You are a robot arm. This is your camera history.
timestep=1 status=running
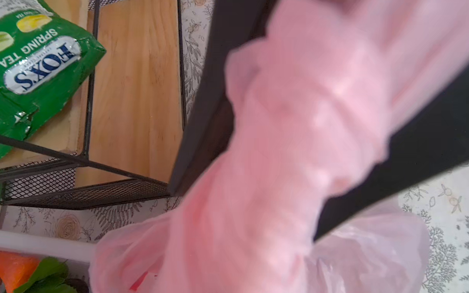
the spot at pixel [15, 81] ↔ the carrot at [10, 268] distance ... 0.225 metres.
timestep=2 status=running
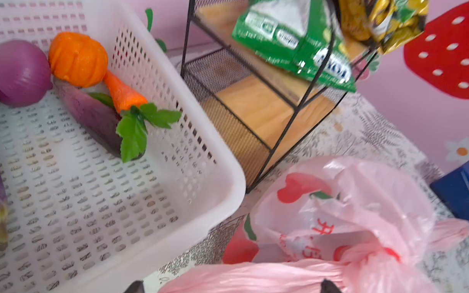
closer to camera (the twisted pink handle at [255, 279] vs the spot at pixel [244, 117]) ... The twisted pink handle at [255, 279].
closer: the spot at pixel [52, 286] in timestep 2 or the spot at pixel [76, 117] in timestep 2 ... The spot at pixel [52, 286] in timestep 2.
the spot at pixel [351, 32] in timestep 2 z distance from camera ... 0.359 metres.
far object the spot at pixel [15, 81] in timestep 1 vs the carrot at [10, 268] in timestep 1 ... The carrot at [10, 268] in timestep 1.
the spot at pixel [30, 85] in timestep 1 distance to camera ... 0.149 metres.
